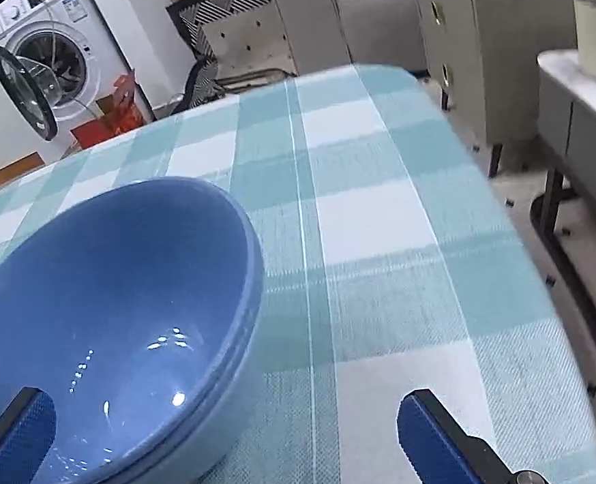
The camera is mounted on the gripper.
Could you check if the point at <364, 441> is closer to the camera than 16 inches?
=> yes
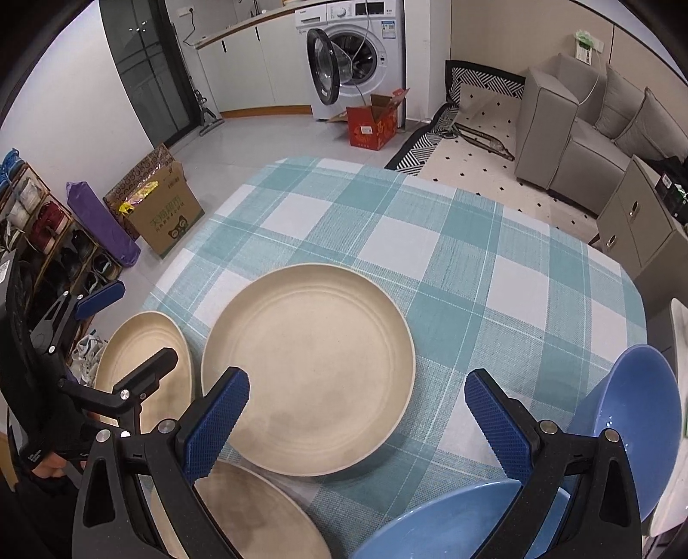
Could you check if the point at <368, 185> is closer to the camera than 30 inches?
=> yes
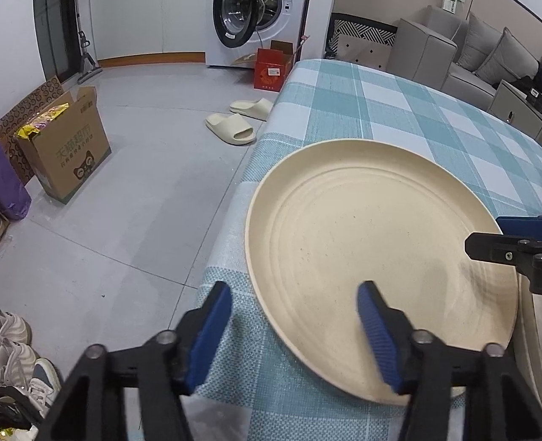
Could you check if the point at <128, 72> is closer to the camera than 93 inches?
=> yes
